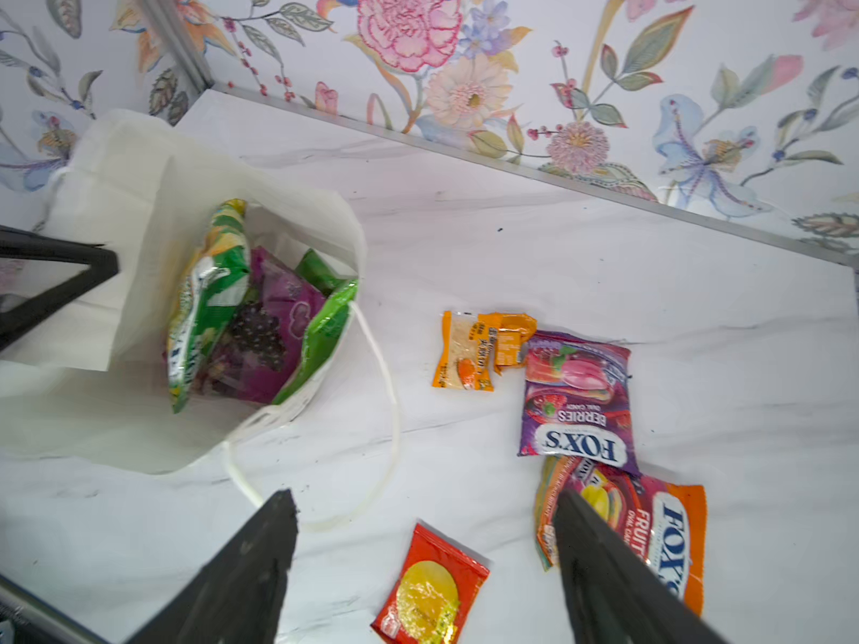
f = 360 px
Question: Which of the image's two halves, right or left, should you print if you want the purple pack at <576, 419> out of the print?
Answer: Left

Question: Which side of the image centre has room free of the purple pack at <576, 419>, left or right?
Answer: Left

